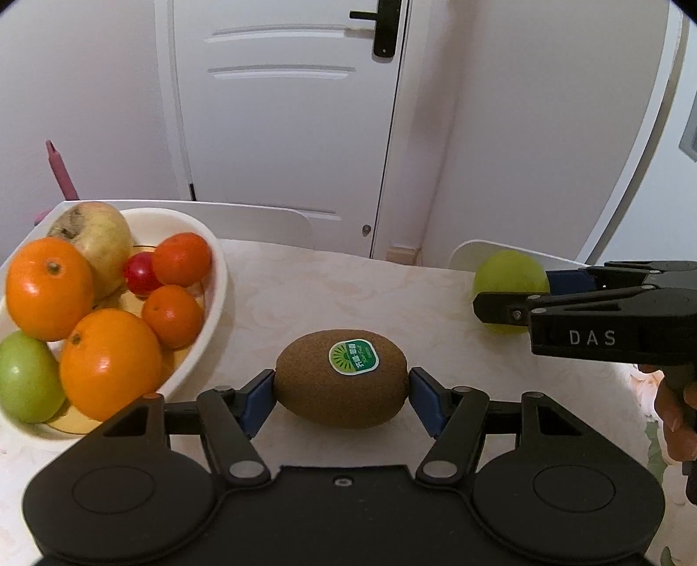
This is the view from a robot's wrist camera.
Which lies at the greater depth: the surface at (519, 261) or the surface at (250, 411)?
the surface at (519, 261)
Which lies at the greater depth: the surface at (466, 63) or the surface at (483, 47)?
the surface at (466, 63)
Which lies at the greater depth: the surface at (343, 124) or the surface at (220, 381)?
the surface at (343, 124)
